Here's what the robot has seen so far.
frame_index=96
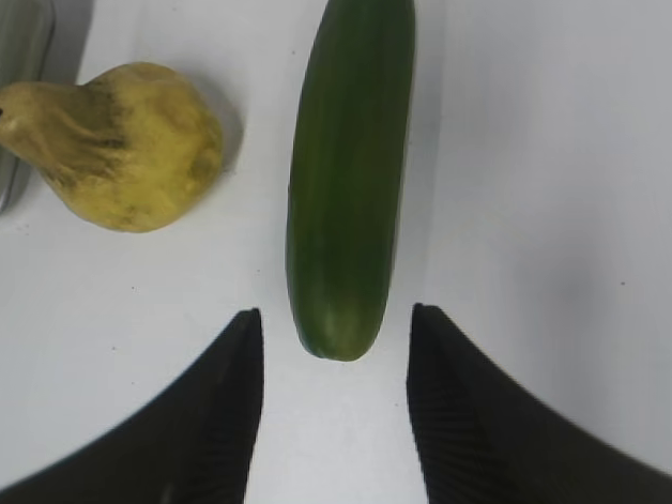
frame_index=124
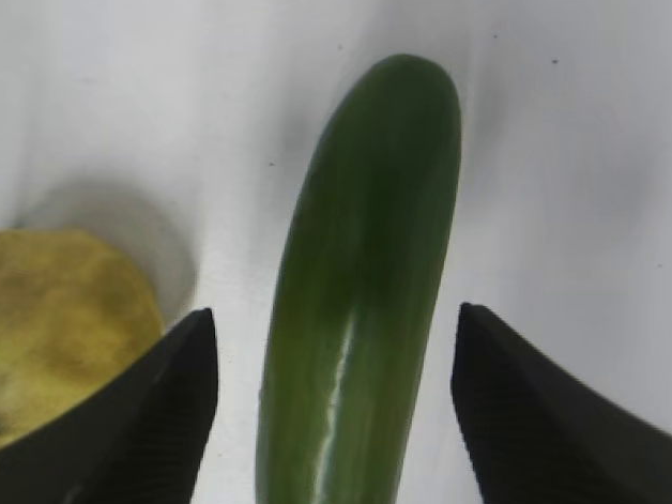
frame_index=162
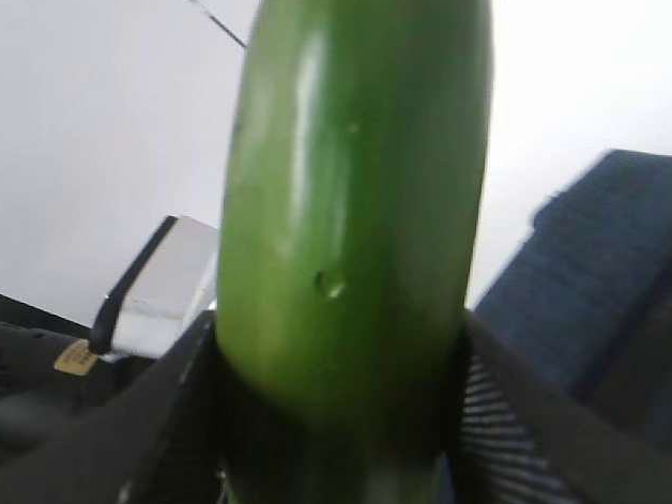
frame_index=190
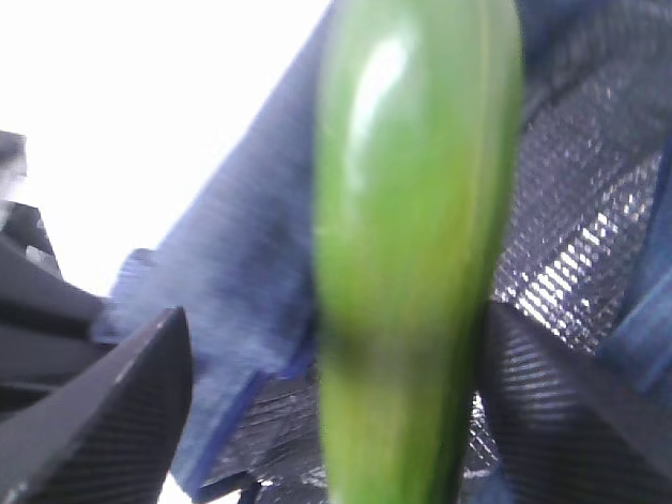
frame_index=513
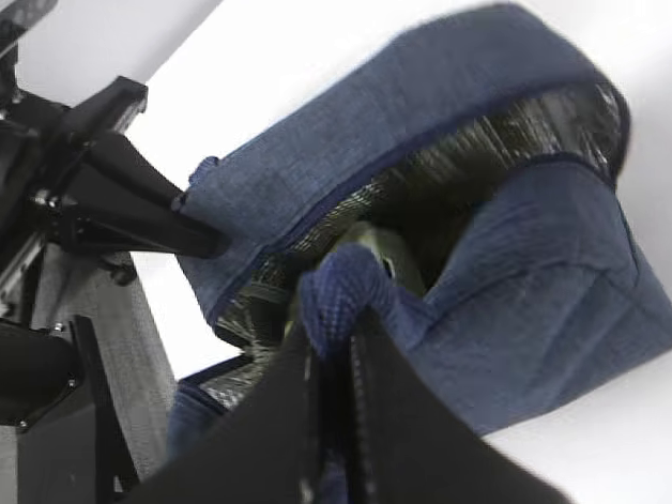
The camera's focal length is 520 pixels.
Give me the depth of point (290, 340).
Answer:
I'd say 0.100m.
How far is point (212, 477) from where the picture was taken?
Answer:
The depth is 0.062m.
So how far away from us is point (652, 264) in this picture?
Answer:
Looks like 0.342m.
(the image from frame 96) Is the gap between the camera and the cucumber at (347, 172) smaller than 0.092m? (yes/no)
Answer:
no
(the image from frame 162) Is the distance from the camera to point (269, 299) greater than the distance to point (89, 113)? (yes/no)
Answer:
no
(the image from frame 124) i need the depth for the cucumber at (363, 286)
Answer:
About 0.134m from the camera.
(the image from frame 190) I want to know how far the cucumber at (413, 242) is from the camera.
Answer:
Somewhere near 0.104m.
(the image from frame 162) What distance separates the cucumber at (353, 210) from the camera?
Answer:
It's roughly 0.076m from the lens.
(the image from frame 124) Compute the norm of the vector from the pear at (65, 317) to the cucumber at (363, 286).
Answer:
I'd say 0.073m.
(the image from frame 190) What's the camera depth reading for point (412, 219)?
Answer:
Estimated at 0.103m.
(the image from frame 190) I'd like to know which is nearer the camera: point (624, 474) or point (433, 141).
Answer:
Point (624, 474) is closer.
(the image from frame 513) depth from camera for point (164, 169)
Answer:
About 0.651m from the camera.
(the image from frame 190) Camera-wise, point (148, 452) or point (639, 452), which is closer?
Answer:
The closer one is point (639, 452).
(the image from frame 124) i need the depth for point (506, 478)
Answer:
It's about 0.092m away.
